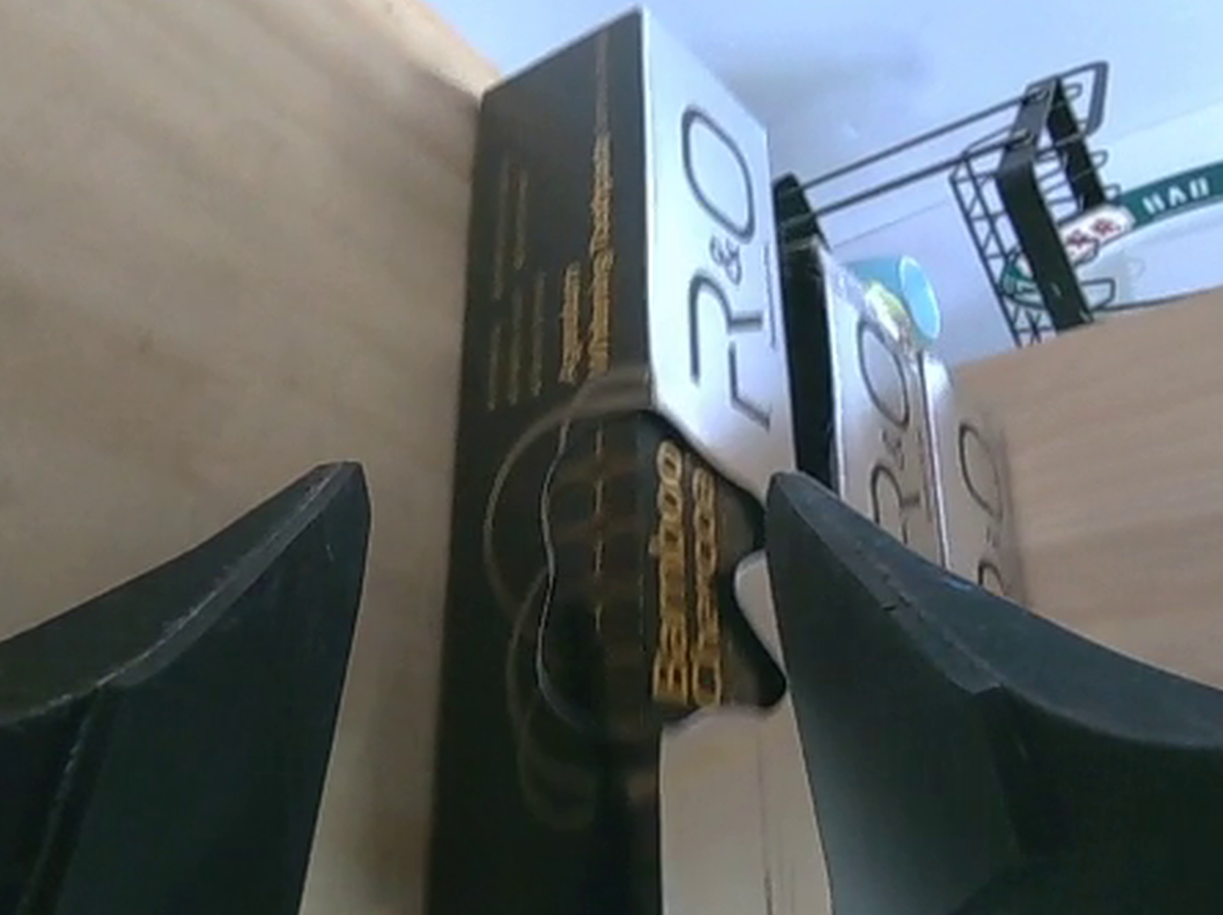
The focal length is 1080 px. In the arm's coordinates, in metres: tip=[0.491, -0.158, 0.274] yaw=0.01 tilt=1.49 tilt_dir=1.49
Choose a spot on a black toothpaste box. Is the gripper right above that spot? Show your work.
Black toothpaste box: at (627, 430)
Where the gripper would land: (387, 555)
Offset right in the picture ≈ 0.013 m
Offset up in the picture ≈ 0.016 m
Picture right, in the arm's axes = (cos(yaw), sin(yaw)) = (cos(0.01), sin(0.01)) = (1.000, 0.010)
Picture up, in the arm's axes = (-sin(yaw), cos(yaw)) = (-0.010, 1.000)
Move = offset right · picture right + offset up · picture up = 0.013 · (1.000, 0.010) + 0.016 · (-0.010, 1.000) = (0.013, 0.016) m
New position = tip + move = (0.491, -0.158) + (0.013, 0.016) = (0.504, -0.142) m
Length of the move = √(0.013² + 0.016²) = 0.021 m
Lined up (within 0.02 m)? 0.021 ≥ 0.02, so no
